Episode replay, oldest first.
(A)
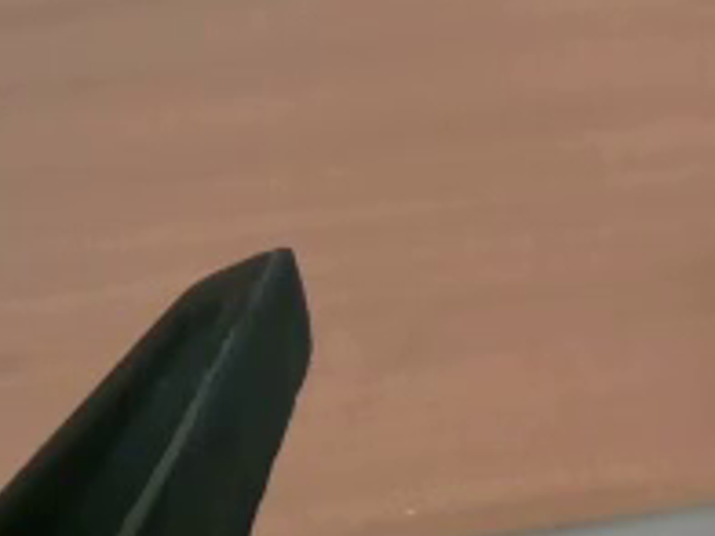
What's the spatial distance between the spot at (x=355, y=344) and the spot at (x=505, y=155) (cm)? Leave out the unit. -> 14.5
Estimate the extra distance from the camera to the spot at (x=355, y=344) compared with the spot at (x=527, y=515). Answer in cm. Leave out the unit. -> 8.9
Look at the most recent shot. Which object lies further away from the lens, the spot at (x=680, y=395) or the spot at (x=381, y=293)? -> spot at (x=381, y=293)
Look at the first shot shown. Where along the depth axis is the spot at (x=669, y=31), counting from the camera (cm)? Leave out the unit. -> 65.0
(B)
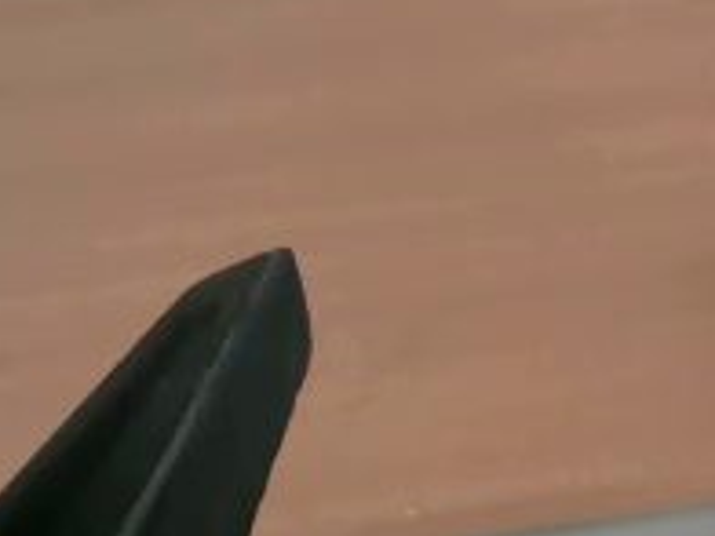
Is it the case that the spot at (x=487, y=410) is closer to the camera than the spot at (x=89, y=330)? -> yes
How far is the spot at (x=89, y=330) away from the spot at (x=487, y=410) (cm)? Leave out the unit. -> 17.5
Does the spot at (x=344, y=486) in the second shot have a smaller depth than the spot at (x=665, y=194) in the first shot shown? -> yes
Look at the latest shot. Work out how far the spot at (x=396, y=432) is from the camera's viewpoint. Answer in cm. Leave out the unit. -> 43.2
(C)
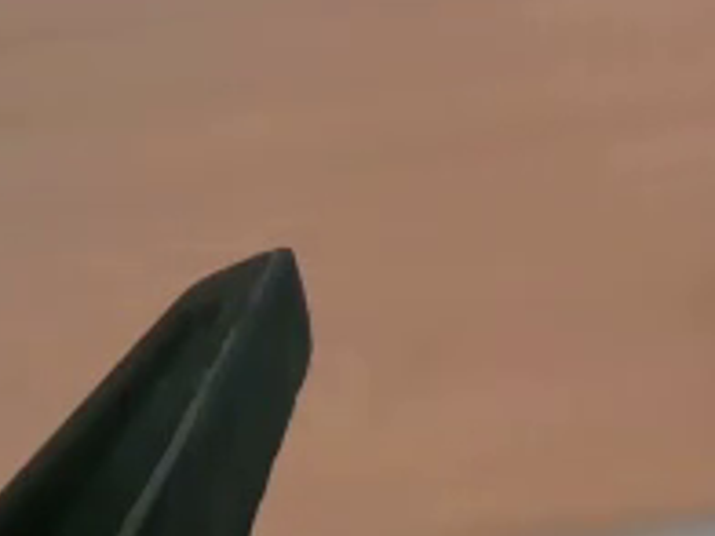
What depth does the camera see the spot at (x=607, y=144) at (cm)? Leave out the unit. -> 57.5
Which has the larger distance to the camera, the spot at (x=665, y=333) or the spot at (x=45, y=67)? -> spot at (x=45, y=67)
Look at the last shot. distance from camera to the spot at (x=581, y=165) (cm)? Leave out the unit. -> 56.0
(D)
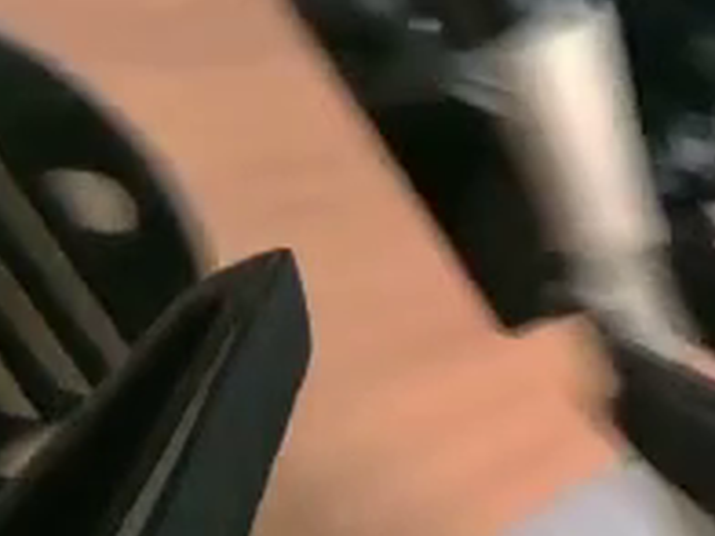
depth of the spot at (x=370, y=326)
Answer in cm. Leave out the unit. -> 62.6
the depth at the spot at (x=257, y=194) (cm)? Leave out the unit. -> 63.4
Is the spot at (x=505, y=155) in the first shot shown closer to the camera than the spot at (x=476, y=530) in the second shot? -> no
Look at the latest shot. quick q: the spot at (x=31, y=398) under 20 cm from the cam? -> no
